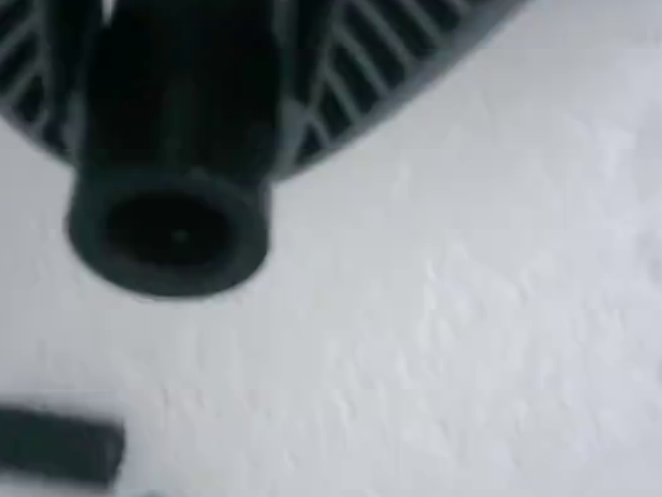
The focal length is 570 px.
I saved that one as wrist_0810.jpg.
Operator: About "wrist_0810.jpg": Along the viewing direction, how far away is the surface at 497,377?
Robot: Around 30.5cm
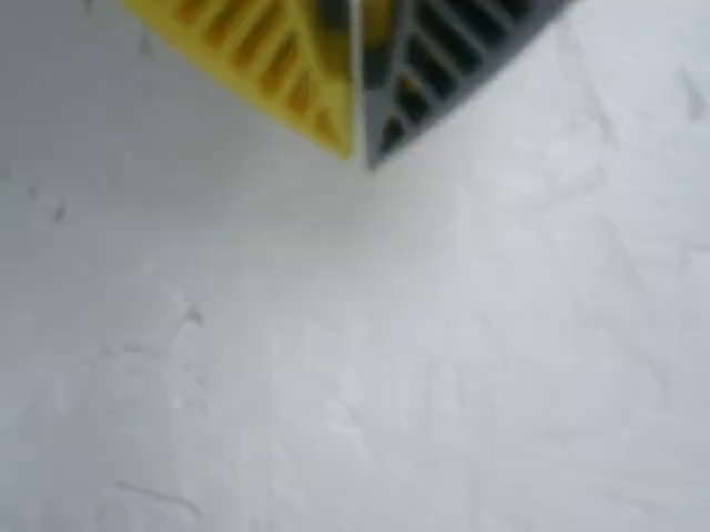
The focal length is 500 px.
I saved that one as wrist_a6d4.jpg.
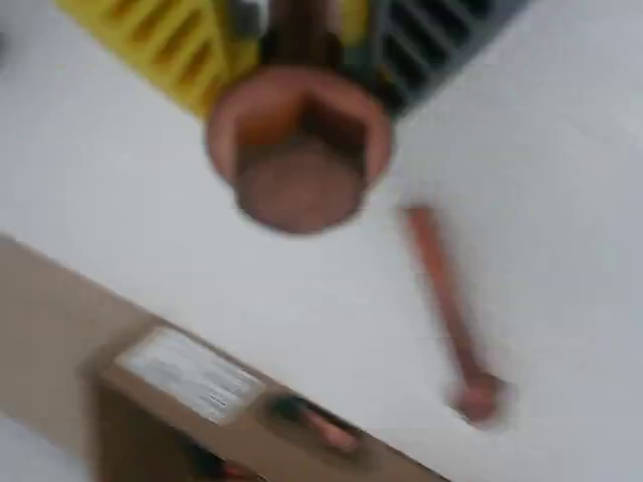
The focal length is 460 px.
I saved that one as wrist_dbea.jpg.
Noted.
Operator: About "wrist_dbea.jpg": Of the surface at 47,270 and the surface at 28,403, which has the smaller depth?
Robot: The surface at 28,403
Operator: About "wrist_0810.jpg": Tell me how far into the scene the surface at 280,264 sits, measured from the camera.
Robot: Around 30.1cm
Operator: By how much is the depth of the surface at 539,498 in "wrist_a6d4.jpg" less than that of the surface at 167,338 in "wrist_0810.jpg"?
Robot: 15.4cm
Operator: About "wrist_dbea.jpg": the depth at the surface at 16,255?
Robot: Around 26.1cm
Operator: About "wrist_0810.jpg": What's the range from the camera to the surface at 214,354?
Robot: Around 29.7cm
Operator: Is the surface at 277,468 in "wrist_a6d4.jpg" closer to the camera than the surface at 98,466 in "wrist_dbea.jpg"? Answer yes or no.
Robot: Yes
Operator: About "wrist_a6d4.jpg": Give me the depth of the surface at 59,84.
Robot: Around 14.4cm
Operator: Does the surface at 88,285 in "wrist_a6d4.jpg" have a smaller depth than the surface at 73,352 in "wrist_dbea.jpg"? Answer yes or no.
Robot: Yes
